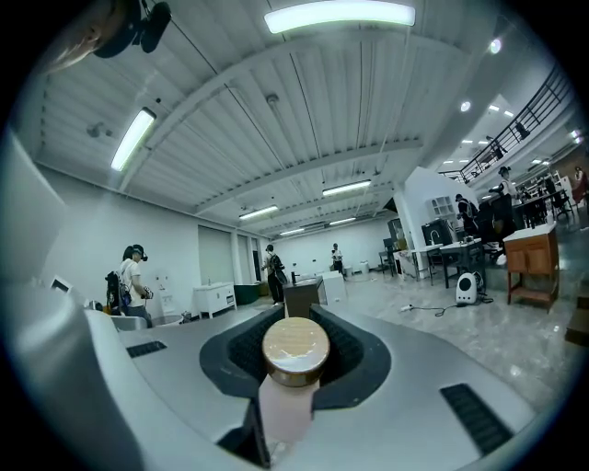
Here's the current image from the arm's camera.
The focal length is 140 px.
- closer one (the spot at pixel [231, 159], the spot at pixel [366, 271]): the spot at pixel [231, 159]
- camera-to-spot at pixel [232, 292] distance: 3.69 meters
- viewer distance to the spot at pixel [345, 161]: 2.36 meters
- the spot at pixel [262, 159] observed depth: 2.29 meters
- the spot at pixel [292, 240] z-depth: 5.78 meters
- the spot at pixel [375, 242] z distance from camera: 5.11 meters
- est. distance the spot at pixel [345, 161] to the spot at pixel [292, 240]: 3.94 meters
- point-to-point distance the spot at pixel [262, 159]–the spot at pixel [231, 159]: 0.55 meters
